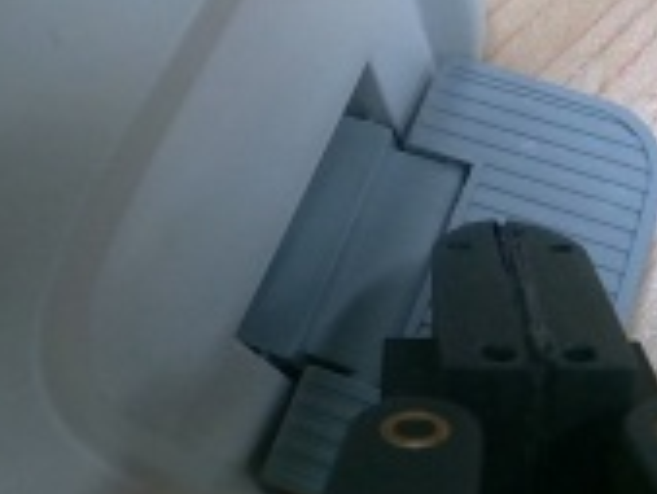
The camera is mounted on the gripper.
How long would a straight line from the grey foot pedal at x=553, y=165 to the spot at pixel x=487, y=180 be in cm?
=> Close to 1.0cm.
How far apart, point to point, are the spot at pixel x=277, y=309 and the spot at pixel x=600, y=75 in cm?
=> Best guess: 7.0cm.
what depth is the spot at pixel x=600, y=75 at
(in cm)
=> 13.6cm or so.
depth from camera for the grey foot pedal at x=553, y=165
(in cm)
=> Approximately 11.9cm.
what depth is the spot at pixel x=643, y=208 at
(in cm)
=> I'd estimate 11.5cm.
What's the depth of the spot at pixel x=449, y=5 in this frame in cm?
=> 11.9cm from the camera.
